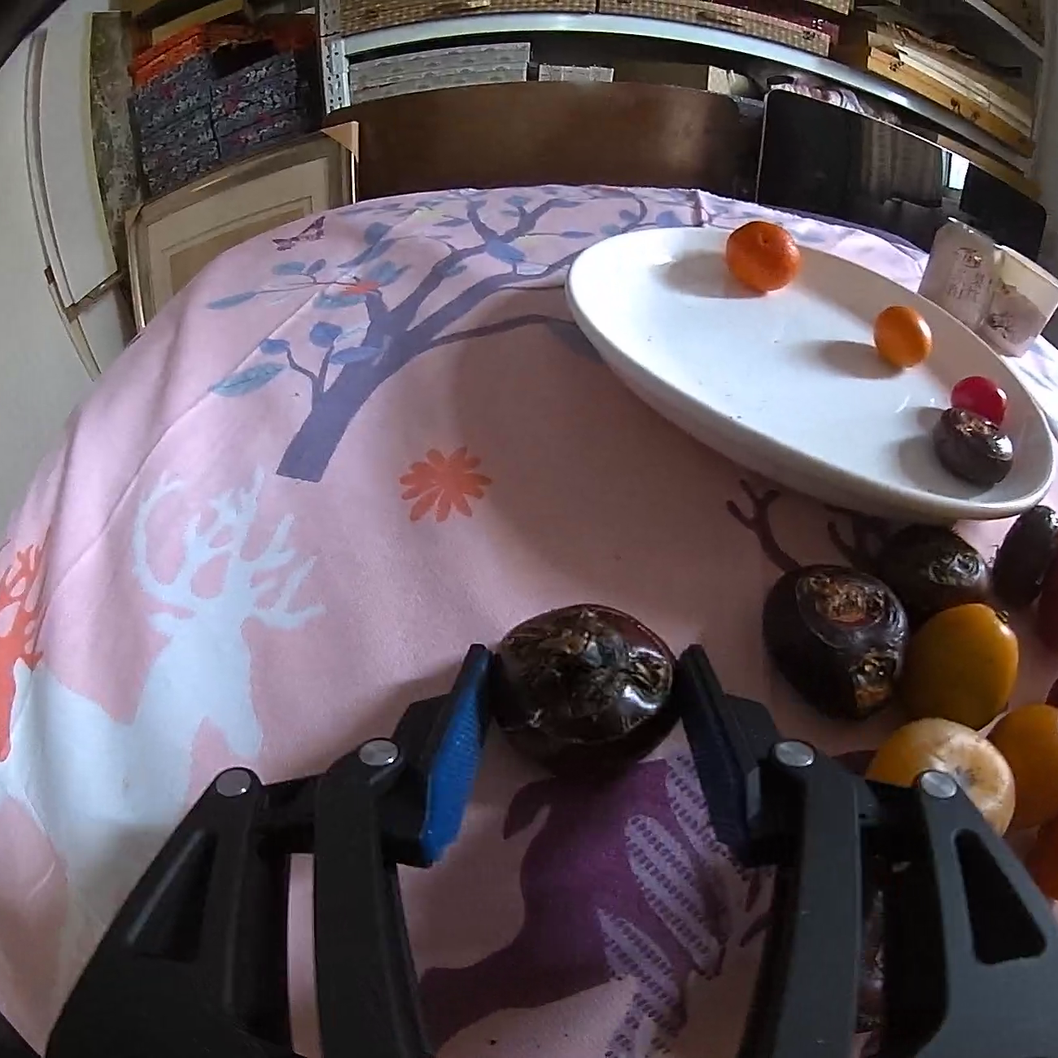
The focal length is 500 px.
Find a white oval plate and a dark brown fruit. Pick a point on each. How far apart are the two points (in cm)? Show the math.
White oval plate: at (779, 380), depth ≈ 20.9 cm
Dark brown fruit: at (580, 677), depth ≈ 9.9 cm
Gap in the image plane ≈ 13.4 cm
Depth gap = 20.9 − 9.9 = 11.0 cm
Straight-line distance = √(gap in the image plane² + depth gap²) = √(13.4² + 11.0²) = 17.3 cm
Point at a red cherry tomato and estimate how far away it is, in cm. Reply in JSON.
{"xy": [978, 395], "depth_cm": 18.5}
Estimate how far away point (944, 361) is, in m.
0.235
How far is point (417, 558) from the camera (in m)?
0.147
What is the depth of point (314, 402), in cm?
19.5
